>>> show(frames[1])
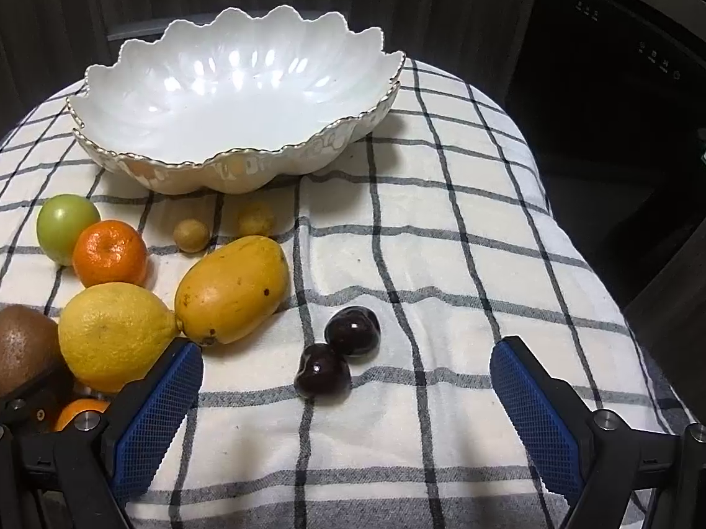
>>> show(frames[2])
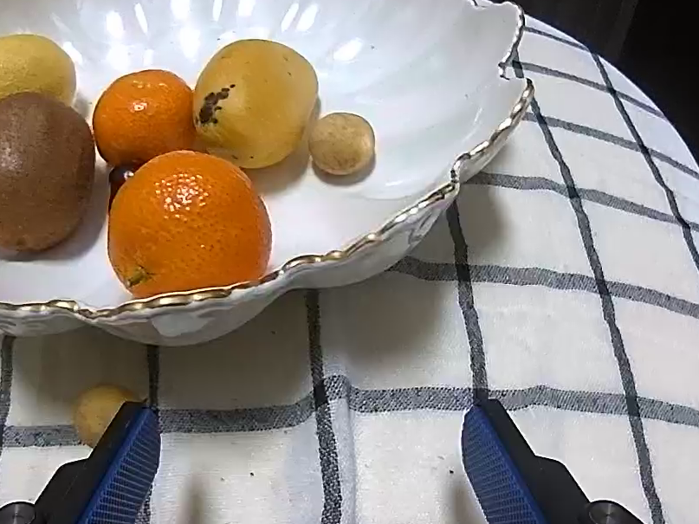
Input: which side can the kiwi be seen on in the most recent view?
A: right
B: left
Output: B
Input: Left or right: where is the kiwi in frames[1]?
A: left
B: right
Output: A
